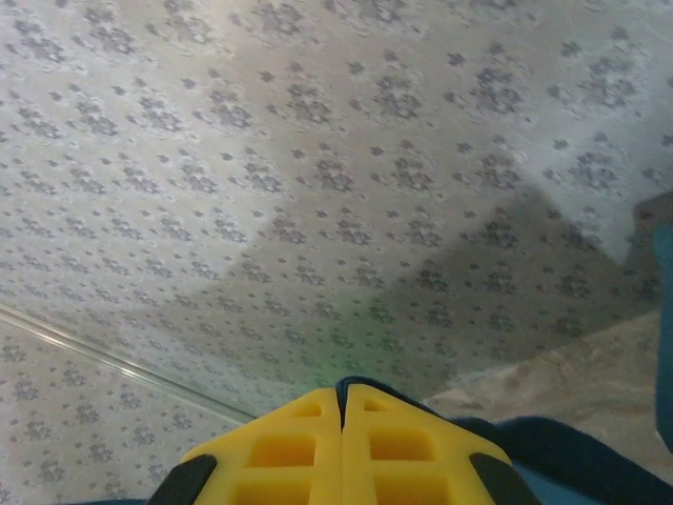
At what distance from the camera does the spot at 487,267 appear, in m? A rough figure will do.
The depth is 0.52 meters.

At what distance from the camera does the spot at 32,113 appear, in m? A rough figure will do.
The depth is 0.48 meters.

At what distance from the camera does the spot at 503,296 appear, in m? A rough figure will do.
The depth is 0.55 meters.

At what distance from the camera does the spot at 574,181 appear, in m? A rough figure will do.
The depth is 0.40 meters.

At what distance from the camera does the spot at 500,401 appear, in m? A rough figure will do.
The depth is 0.65 meters.

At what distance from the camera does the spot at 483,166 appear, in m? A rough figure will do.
The depth is 0.41 meters.

